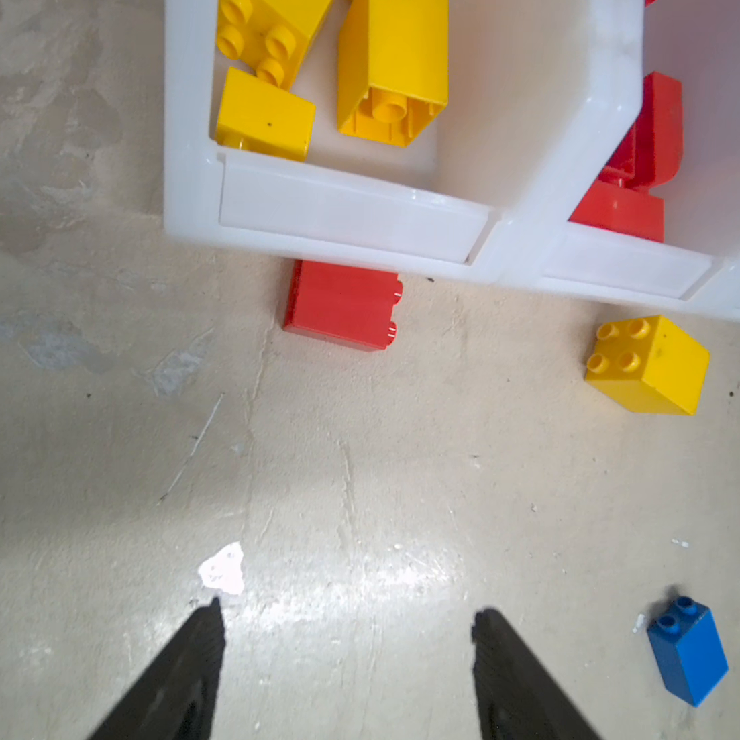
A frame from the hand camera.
(1) What's the left-right and up-down distance between where the gripper is pointing and the red lego? Reply in plain English.
Solution: About 0.2 inches to the left and 1.4 inches up.
